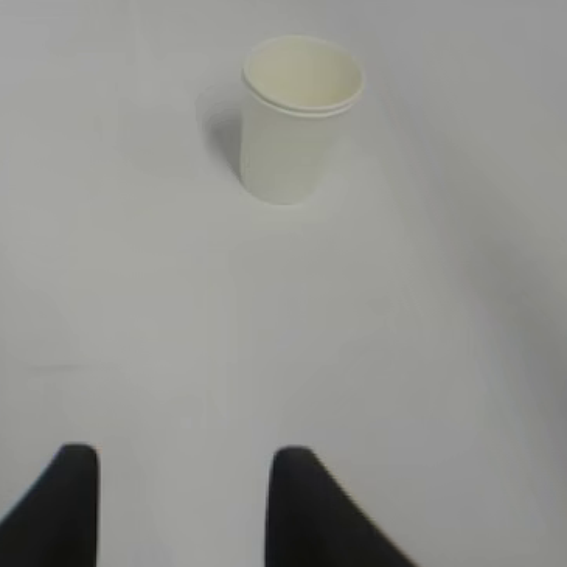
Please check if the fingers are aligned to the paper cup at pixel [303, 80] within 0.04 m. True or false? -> False.
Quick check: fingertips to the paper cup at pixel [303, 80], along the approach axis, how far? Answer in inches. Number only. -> 15.7
